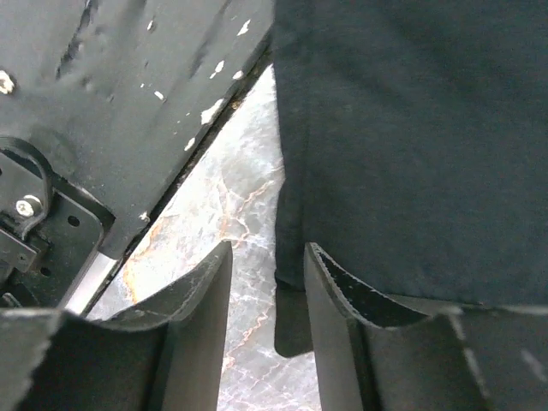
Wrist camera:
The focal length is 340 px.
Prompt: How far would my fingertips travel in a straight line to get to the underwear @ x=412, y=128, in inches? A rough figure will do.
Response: Roughly 3 in.

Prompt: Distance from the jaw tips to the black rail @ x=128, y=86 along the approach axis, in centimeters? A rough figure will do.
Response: 5 cm forward.

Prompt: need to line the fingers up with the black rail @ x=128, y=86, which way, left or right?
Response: Left, I think.

